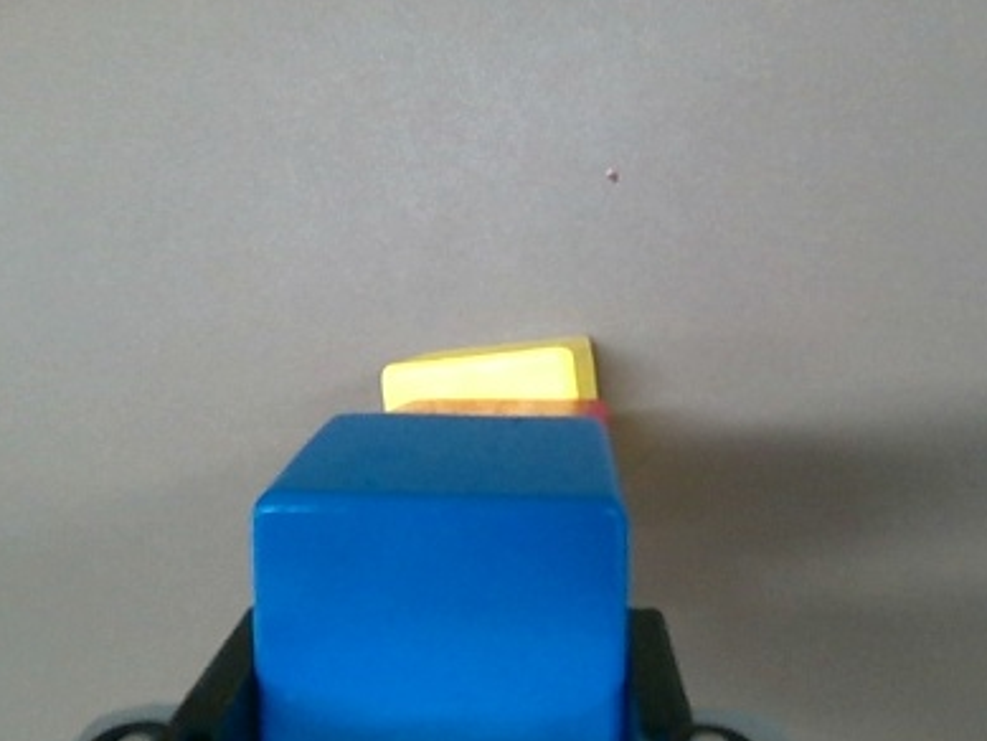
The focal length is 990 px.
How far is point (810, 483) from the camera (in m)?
0.278
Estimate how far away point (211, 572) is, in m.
0.307
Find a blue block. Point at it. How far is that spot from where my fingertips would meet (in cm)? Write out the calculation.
Where the fingertips would meet: at (459, 663), depth ≈ 16.4 cm
Blue block: at (442, 567), depth ≈ 12.7 cm
Ahead = object depth − fingertip depth = 12.7 − 16.4 = -3.7 cm
Right of the fingertips ≈ 0.0 cm
Down from the fingertips ≈ -2.6 cm
Straight-line distance = √(ahead² + right² + down²) = √((-3.7)² + 0.0² + (-2.6)²) = 4.5 cm
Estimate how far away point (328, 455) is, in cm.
15.1
